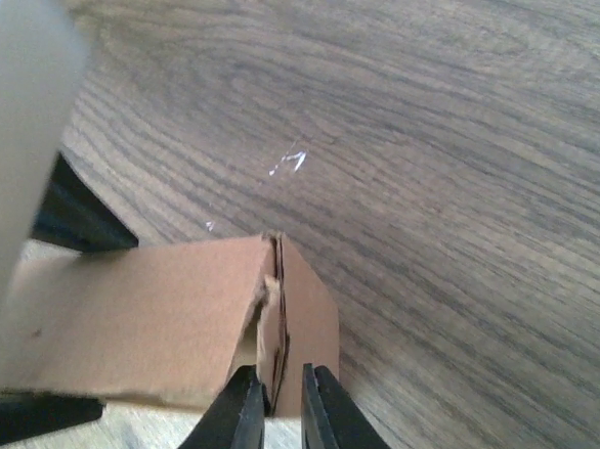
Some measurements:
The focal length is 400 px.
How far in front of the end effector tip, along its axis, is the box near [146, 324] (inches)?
0.3
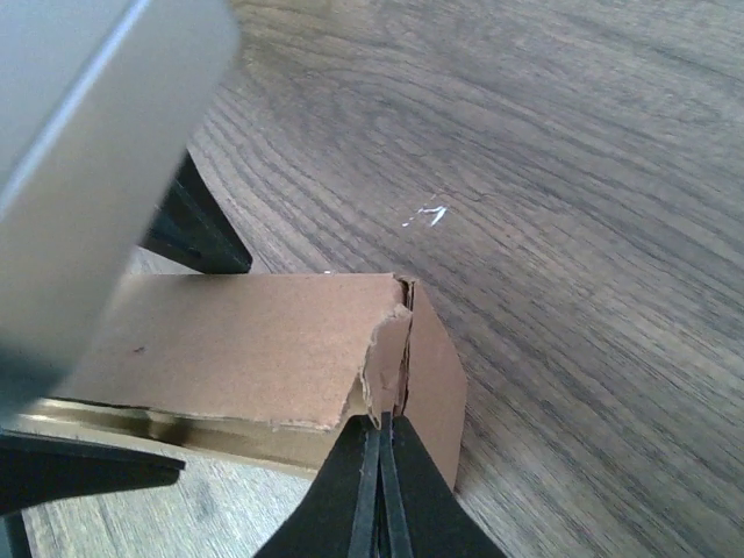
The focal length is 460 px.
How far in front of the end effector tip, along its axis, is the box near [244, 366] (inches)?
0.4
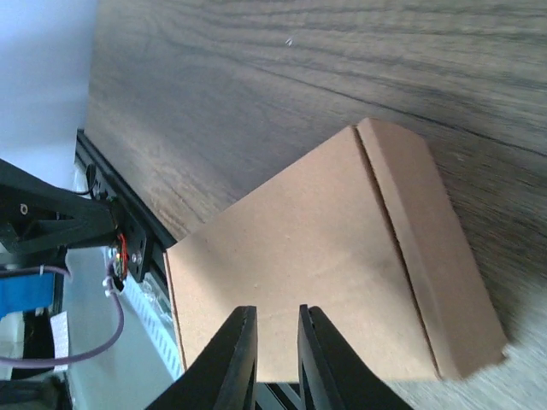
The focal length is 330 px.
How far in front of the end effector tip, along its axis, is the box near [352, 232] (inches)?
1.4
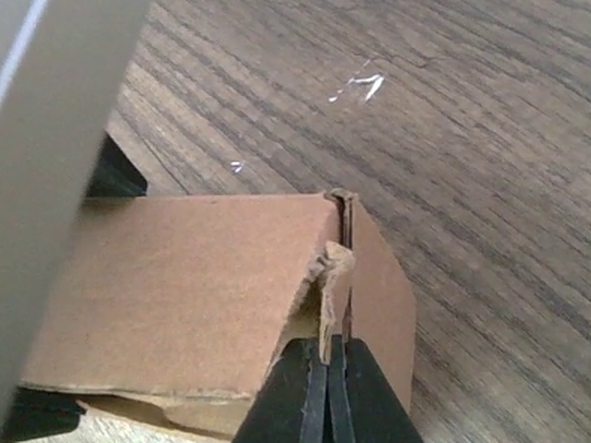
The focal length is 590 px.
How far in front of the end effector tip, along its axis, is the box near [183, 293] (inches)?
0.4
